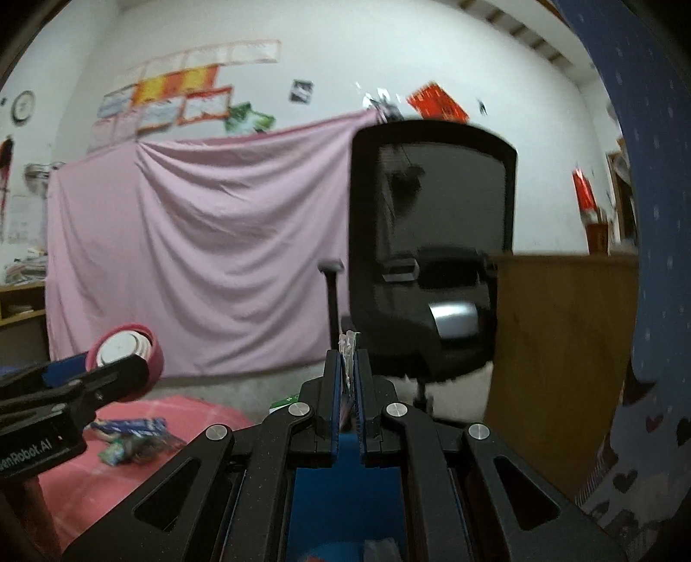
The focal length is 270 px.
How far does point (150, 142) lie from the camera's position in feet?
2.906

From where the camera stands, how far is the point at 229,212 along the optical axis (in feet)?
3.297

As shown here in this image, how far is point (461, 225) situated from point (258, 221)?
80.2cm

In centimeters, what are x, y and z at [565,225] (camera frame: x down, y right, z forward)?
(-49.4, 176.1, 150.6)

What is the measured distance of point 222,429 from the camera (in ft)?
0.204

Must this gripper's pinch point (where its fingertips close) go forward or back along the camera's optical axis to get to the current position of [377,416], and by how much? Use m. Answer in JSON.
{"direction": "back", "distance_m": 0.057}

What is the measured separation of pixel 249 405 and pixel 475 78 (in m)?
2.456

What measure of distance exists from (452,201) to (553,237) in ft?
5.297

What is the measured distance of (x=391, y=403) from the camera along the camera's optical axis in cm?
7.9

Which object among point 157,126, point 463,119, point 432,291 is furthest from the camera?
point 463,119

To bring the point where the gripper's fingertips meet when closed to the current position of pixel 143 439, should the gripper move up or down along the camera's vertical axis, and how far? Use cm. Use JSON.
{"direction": "down", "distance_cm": 14.2}

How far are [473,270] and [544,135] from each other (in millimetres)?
2023

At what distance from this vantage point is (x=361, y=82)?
3.602 feet

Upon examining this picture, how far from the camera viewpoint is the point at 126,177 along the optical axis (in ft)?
2.850

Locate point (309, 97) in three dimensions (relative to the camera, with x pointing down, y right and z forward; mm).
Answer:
(-932, -166, 1052)

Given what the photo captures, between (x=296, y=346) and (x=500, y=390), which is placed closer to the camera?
(x=500, y=390)

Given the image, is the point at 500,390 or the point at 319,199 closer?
the point at 500,390

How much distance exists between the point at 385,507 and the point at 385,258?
46.8 cm

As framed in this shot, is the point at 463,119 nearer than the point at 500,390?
No

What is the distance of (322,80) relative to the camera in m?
1.055

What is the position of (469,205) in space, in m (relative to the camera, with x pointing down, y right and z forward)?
(-0.185, 0.283, 0.530)

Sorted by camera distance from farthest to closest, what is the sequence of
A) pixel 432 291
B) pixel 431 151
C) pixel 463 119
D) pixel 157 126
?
pixel 463 119, pixel 157 126, pixel 432 291, pixel 431 151

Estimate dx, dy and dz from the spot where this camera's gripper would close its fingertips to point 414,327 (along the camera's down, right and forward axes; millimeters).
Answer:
(42, 142, 386)

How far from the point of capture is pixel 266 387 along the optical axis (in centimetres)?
111.8

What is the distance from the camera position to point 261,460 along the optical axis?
0.175ft

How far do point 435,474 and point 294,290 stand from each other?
1.066 m

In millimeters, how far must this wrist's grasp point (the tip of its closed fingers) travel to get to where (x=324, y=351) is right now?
1035
